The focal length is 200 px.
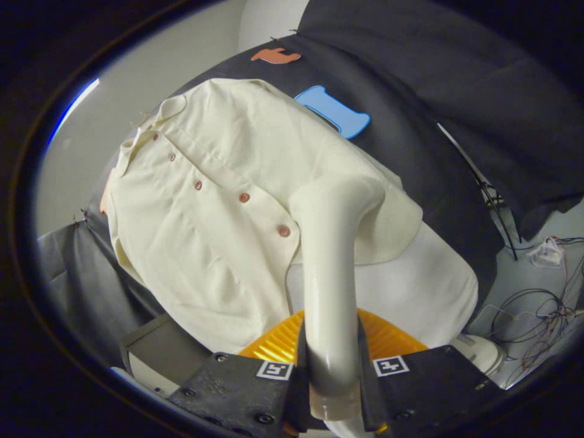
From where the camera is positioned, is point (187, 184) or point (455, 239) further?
point (455, 239)

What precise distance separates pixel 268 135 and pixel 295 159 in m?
0.065

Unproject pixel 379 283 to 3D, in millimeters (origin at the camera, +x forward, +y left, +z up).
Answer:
(194, -95, -83)

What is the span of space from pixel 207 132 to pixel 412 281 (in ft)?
1.265

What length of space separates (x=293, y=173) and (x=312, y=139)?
0.059m

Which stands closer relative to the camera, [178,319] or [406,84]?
[178,319]

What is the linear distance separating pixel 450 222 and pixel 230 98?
77.9 centimetres

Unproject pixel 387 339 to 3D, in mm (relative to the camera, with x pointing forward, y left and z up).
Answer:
(81, -49, -76)

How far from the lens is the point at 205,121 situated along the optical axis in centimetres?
28.8

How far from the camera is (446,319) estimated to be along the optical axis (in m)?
0.164

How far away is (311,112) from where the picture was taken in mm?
262

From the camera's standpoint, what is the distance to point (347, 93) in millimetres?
598

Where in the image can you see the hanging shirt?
[213,201]

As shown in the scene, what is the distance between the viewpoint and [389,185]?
206mm

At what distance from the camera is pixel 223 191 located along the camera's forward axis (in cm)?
25.0

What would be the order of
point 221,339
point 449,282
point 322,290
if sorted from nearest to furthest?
point 322,290, point 449,282, point 221,339

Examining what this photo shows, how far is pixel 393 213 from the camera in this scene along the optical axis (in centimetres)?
20.2

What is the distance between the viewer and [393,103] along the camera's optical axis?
1.751ft

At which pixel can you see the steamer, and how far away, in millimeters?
(331, 267), 119 millimeters
